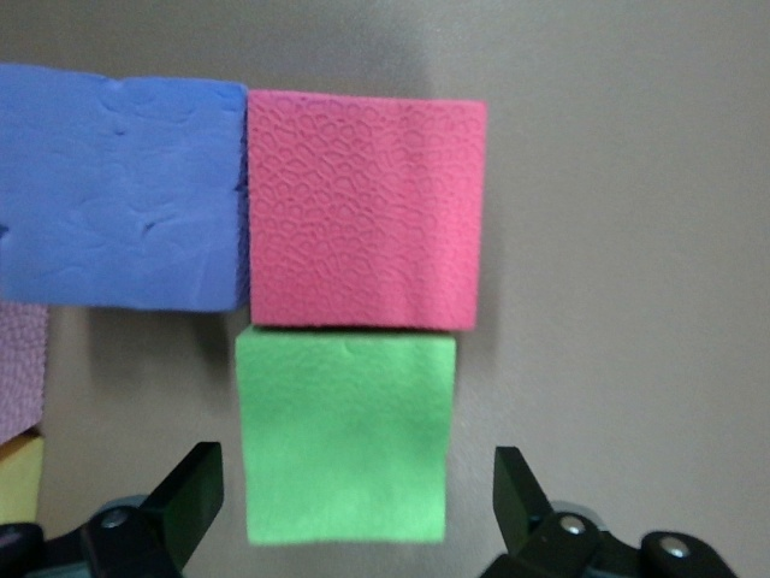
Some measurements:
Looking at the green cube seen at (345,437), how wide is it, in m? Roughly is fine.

0.06 meters.

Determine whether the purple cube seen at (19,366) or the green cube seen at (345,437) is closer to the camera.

The green cube.

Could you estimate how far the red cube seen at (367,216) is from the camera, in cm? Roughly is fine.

12 centimeters.

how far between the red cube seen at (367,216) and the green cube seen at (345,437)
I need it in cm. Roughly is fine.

6 centimeters.

